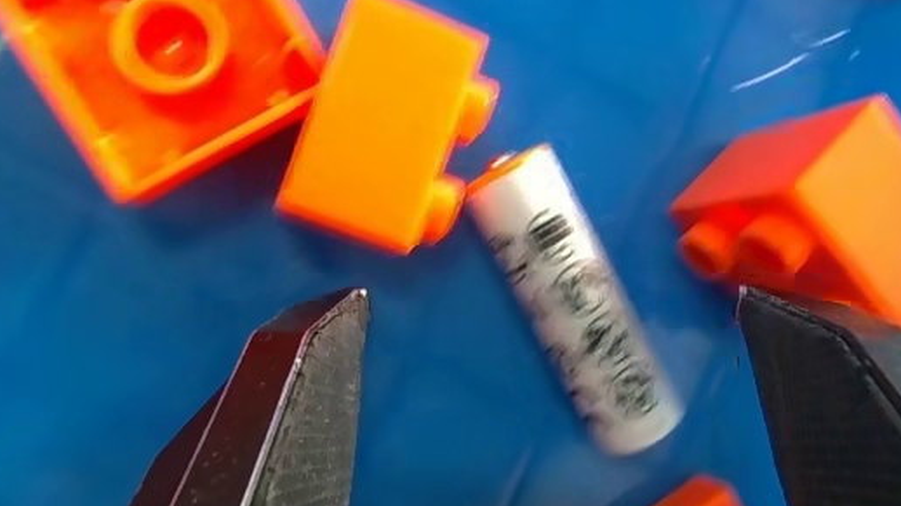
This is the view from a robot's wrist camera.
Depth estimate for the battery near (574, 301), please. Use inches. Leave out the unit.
4.2
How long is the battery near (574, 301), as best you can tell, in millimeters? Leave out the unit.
52
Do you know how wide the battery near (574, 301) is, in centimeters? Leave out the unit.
1.5
